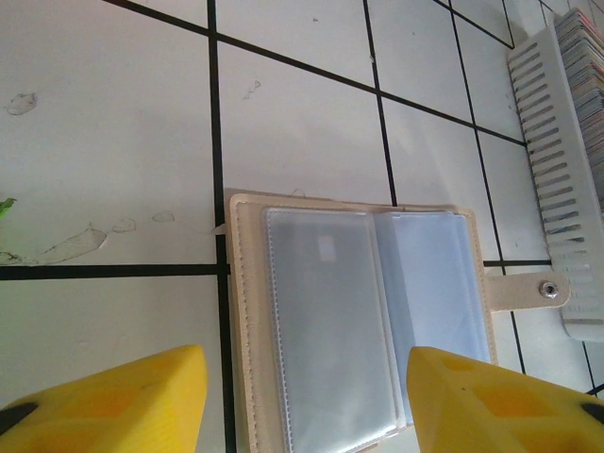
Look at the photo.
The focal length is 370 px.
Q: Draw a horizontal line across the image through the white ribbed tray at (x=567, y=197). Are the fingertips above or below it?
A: The fingertips appear below the white ribbed tray at (x=567, y=197) in the image.
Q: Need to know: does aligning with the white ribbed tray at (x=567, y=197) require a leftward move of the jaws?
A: No
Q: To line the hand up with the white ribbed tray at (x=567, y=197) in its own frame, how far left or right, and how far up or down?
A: It's 7.8 in right and 1.2 in down in the gripper's frame.
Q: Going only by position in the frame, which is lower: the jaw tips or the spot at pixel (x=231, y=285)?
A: In the frame, the jaw tips appear lower than the spot at pixel (x=231, y=285).
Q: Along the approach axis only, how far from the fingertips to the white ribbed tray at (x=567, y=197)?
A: Around 7.5 in forward.
